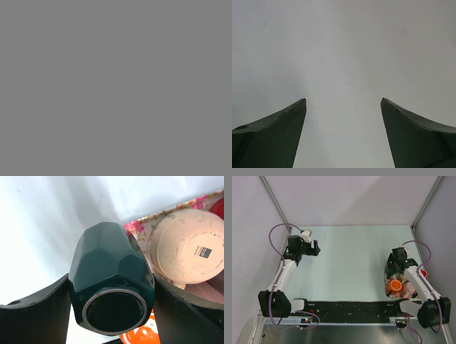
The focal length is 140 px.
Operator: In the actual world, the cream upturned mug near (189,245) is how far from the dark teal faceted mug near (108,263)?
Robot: about 0.103 meters
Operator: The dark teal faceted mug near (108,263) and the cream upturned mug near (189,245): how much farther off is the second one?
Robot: about 0.051 meters
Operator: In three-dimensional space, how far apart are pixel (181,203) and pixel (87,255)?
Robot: about 0.193 meters
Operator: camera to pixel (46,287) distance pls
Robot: about 0.102 meters
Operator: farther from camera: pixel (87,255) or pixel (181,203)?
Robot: pixel (181,203)
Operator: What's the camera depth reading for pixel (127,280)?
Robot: about 0.091 meters
